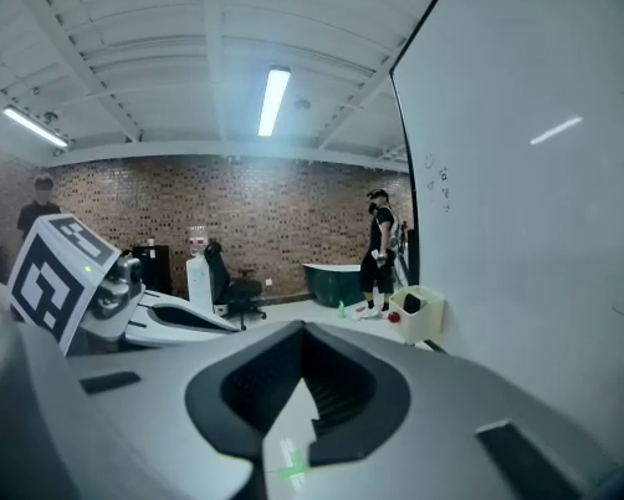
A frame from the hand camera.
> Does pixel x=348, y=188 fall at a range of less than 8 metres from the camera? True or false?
True
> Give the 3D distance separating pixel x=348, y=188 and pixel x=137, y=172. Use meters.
That's roughly 3.74 metres.
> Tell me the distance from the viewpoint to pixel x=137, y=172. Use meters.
2.18 metres or so.
